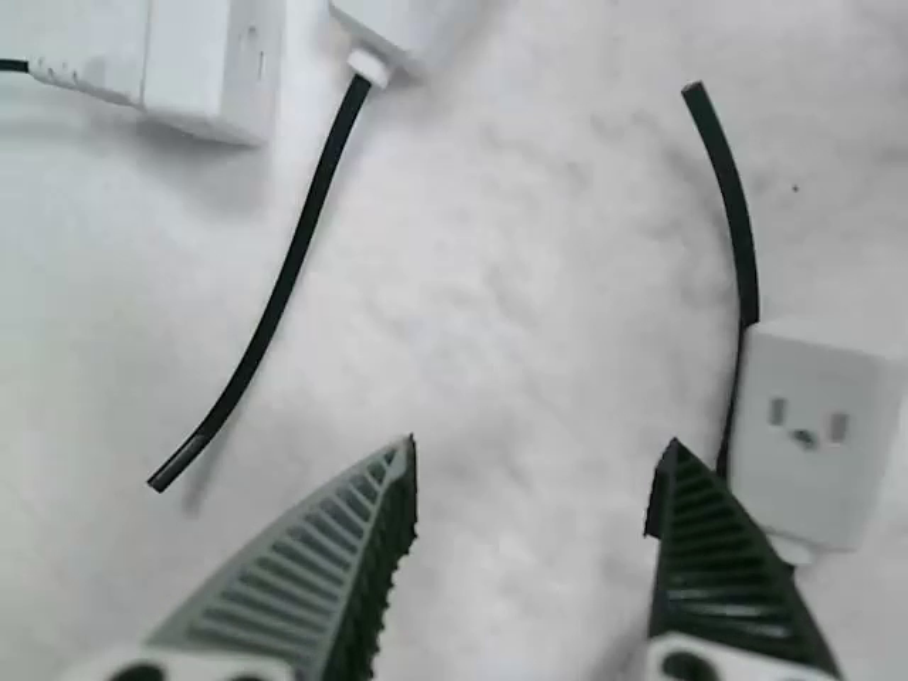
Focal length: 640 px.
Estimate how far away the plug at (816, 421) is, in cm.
14.9
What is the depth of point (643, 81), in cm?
13.8
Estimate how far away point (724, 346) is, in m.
0.148
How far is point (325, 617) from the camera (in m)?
0.086
